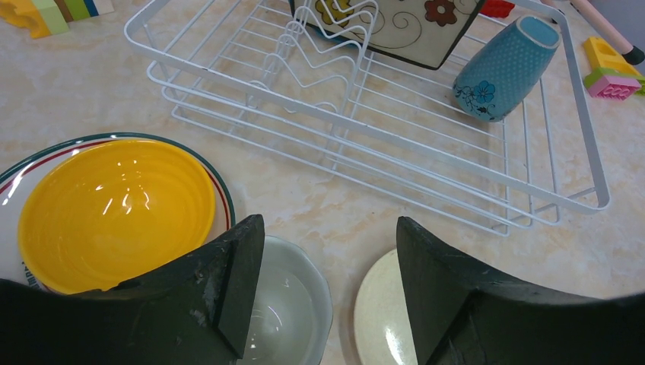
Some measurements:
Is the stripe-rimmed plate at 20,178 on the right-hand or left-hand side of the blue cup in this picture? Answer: Left
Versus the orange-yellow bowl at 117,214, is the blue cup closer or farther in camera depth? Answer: Farther
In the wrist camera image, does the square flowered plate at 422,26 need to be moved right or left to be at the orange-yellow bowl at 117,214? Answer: Left
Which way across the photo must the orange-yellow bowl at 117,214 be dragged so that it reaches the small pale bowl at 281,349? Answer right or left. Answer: Right
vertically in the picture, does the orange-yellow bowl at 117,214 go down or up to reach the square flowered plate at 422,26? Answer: Up
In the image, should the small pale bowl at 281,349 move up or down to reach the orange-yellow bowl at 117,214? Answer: Up
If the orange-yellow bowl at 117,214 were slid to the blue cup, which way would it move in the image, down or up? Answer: Up
